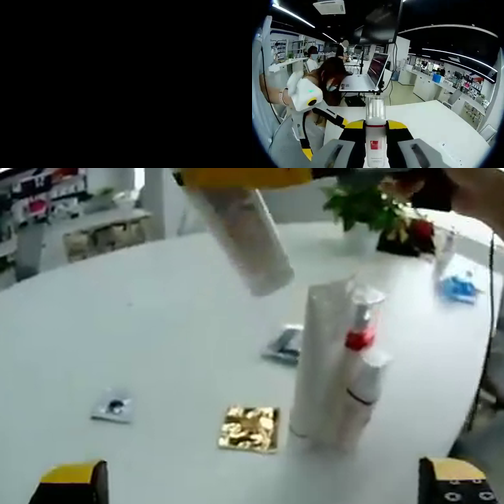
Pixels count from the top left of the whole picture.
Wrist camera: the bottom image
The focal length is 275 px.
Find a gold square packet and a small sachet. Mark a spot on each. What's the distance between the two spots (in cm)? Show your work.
Gold square packet: at (249, 428), depth ≈ 30.1 cm
Small sachet: at (112, 407), depth ≈ 31.2 cm
Difference in the image plane ≈ 17.7 cm
Depth difference = 31.2 − 30.1 = 1.1 cm
Straight-line distance = √(difference in the image plane² + depth difference²) = √(17.7² + 1.1²) = 17.7 cm
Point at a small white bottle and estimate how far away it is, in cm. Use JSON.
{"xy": [367, 383], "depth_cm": 22.0}
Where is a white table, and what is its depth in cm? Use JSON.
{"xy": [73, 350], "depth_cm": 40.3}
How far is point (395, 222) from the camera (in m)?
0.87
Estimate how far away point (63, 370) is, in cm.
36.2
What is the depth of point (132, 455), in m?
0.26
